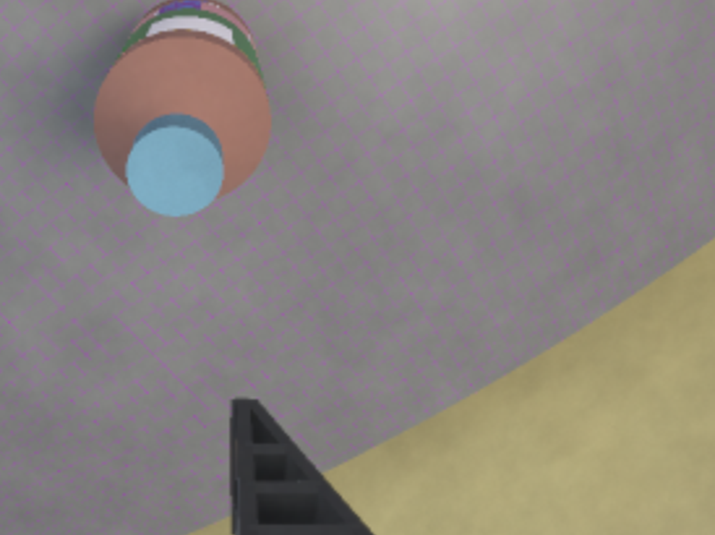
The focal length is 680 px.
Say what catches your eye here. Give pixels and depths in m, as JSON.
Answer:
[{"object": "bottle", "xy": [183, 95], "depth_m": 0.213}]

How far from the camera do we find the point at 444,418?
761 mm

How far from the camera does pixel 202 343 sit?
16.52 inches

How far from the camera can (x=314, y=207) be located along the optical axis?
15.15 inches

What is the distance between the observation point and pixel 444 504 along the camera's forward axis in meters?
0.673

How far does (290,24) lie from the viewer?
329 mm

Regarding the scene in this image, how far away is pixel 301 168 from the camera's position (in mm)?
371

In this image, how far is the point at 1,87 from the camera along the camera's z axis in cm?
31.4

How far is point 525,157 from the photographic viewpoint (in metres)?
0.393
